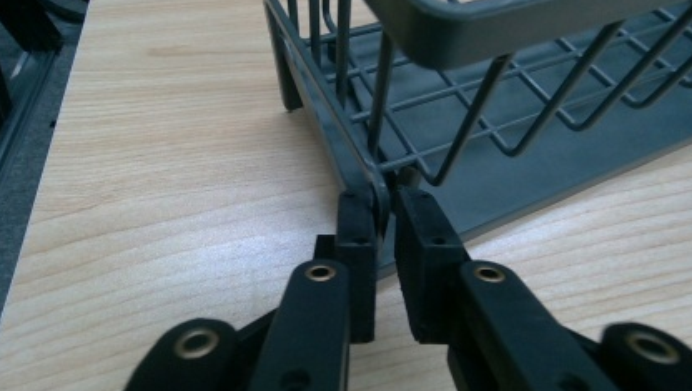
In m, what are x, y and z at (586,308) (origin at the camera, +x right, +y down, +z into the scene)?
(0.090, 0.043, 0.134)

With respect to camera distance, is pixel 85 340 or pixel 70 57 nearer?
pixel 85 340

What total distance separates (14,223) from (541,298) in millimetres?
1104

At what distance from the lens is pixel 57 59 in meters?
1.121

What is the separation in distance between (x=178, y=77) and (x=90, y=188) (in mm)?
68

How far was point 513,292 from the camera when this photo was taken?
0.212ft

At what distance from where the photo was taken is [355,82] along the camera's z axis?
0.520ft

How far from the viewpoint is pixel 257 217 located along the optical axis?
14.5cm

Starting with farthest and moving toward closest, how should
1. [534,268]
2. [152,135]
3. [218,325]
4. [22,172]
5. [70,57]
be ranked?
1. [70,57]
2. [22,172]
3. [152,135]
4. [534,268]
5. [218,325]

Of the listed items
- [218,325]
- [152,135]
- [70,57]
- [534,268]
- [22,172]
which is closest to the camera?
[218,325]

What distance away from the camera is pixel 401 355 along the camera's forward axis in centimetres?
12.2

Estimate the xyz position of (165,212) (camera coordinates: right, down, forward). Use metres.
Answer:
(-0.072, 0.007, 0.145)

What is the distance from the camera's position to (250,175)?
15.5 centimetres

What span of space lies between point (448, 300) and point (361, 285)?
1.9 centimetres

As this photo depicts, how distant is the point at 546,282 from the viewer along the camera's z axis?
13.8 centimetres

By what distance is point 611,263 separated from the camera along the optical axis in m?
0.143

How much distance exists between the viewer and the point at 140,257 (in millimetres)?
135

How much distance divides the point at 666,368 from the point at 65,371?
154mm

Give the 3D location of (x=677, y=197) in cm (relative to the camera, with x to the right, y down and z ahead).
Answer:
(14.9, 0.1, 16.0)

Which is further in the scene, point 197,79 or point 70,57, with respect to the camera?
point 70,57

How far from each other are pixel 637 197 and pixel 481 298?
145 millimetres

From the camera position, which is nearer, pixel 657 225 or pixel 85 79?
pixel 657 225

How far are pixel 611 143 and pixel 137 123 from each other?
218mm
